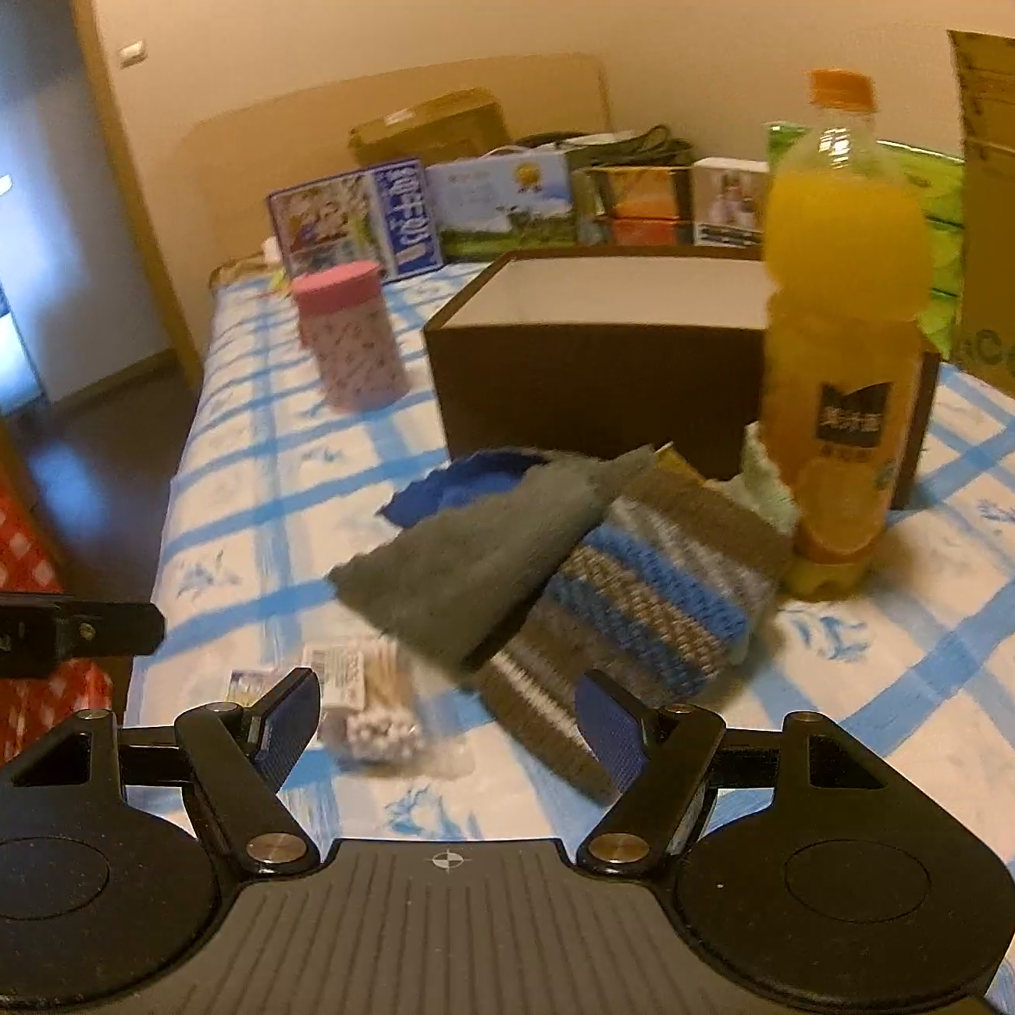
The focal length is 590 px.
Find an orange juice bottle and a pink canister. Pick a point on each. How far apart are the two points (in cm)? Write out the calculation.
Orange juice bottle: at (849, 262), depth: about 18.5 cm
Pink canister: at (346, 329), depth: about 51.6 cm
Difference across the image: about 27.7 cm
Depth difference = 51.6 - 18.5 = 33.1 cm
Total distance = sqrt(difference across the image^2 + depth difference^2) = sqrt(27.7^2 + 33.1^2) = 43.2 cm
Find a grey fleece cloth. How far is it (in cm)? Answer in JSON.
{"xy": [441, 586], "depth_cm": 29.6}
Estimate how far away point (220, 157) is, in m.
1.362
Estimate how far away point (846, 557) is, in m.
0.265
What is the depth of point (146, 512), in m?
1.622
